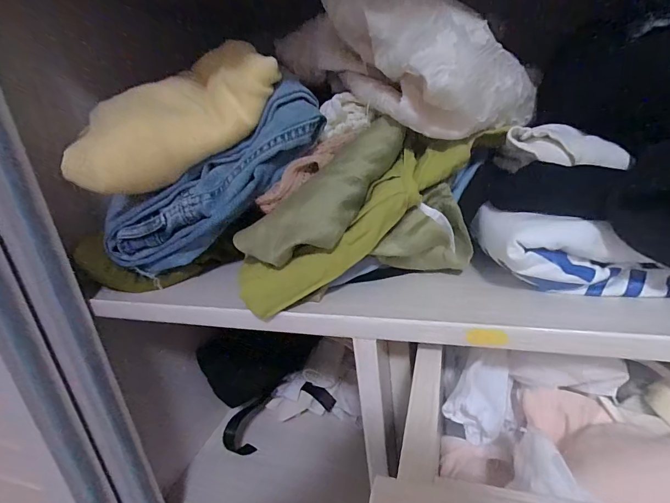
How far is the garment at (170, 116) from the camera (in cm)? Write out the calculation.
Endpoints: (63, 178), (280, 72)
Actual size ≈ 22.4 cm
Size in pixels = sqrt((280 - 63)^2 + (178 - 72)^2) = 242 px
Focal length ≈ 370 px
Depth = focal length * actual size / size in pixels = 370 * 22.4 / 242 = 34.2 cm
